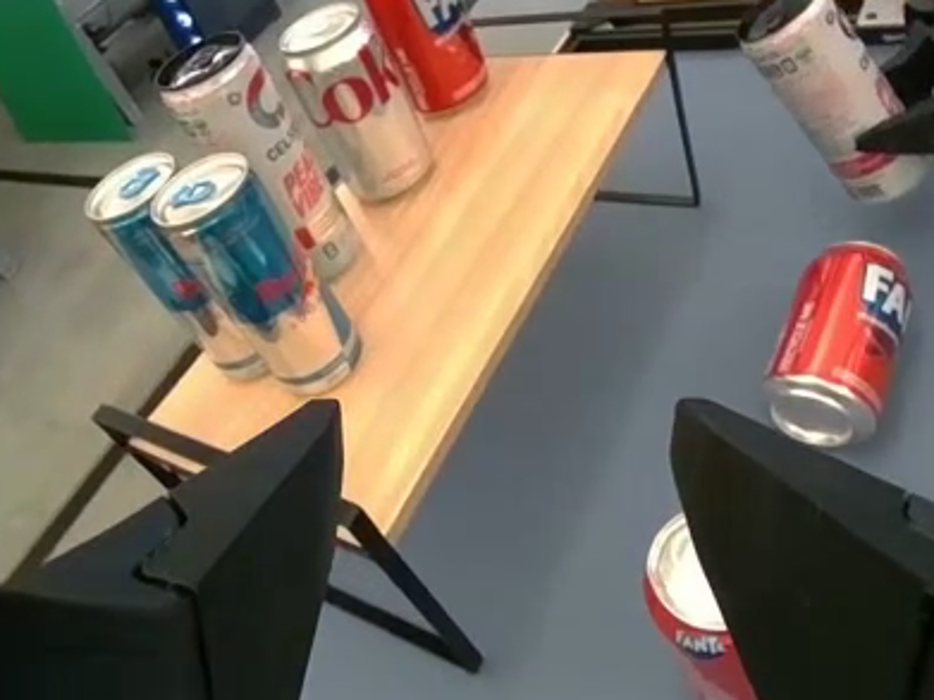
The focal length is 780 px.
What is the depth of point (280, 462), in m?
0.084
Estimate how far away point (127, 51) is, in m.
2.439
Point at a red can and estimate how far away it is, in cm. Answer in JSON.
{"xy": [414, 5], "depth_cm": 45.9}
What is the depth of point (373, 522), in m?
0.315
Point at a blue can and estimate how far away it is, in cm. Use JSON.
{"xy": [213, 209], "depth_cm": 31.6}
